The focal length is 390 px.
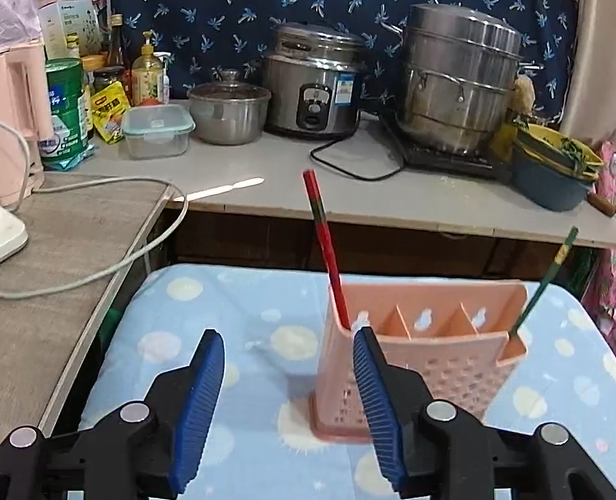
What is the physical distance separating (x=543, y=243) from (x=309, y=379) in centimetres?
72.8

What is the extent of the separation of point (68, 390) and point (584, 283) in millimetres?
1150

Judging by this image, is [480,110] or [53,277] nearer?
[53,277]

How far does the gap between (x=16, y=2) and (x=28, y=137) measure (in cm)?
40.3

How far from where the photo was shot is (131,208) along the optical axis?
51.3 centimetres

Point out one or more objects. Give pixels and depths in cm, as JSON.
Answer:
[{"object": "dotted blue tablecloth", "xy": [571, 394], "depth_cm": 38.3}]

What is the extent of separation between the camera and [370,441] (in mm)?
337

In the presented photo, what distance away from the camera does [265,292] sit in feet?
1.664

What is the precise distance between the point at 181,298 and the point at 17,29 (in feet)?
2.262

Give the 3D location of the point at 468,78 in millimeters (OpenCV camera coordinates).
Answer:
(338, -350, 707)

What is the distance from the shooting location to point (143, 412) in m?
0.072

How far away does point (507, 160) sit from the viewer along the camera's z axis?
865 mm

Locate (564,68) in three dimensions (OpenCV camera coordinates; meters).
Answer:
(0.811, -0.552, 0.925)

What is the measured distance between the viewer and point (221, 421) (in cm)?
34.1

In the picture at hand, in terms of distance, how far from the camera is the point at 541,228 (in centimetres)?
69.0

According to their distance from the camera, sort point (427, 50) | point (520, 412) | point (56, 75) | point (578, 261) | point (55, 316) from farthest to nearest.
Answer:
point (578, 261), point (427, 50), point (56, 75), point (520, 412), point (55, 316)

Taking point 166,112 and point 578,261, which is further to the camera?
point 578,261

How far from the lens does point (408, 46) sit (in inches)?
30.17
